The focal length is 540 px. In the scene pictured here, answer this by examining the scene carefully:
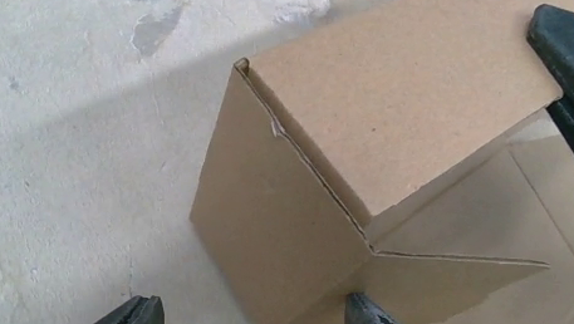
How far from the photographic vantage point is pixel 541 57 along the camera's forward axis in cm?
15.4

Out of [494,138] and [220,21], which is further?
[220,21]

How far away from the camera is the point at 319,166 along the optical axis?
124mm

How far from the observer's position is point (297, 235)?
0.146 meters

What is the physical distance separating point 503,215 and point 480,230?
0.066 feet

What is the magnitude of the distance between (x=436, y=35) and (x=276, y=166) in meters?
0.057

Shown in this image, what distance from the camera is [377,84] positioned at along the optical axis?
0.136 meters

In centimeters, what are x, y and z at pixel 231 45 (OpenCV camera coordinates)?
(-2.6, -5.3, 25.8)

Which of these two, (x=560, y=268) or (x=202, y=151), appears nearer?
(x=202, y=151)

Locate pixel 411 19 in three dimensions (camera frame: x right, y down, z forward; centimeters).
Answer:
(3.4, -3.8, 15.1)

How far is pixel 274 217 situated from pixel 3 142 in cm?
10.9

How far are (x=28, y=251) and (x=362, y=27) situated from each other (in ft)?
0.432

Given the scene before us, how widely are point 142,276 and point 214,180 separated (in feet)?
0.171

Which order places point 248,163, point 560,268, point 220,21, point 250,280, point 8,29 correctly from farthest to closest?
1. point 560,268
2. point 220,21
3. point 8,29
4. point 250,280
5. point 248,163

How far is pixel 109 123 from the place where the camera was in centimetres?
21.4

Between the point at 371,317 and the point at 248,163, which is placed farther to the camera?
the point at 248,163

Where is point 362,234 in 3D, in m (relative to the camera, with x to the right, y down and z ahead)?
(0.017, 0.016, 0.121)

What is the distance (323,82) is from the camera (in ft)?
0.436

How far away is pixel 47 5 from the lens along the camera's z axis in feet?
0.735

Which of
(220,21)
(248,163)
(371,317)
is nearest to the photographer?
(371,317)

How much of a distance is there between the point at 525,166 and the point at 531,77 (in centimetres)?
16.9

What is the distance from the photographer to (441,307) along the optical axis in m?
0.224

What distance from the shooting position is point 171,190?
21.4 cm
